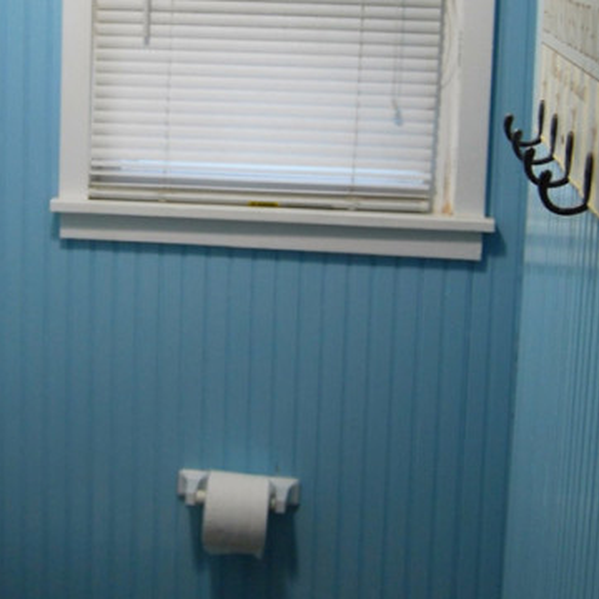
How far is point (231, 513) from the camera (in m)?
2.836
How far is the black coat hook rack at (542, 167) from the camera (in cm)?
172.9
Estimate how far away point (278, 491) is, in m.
2.896
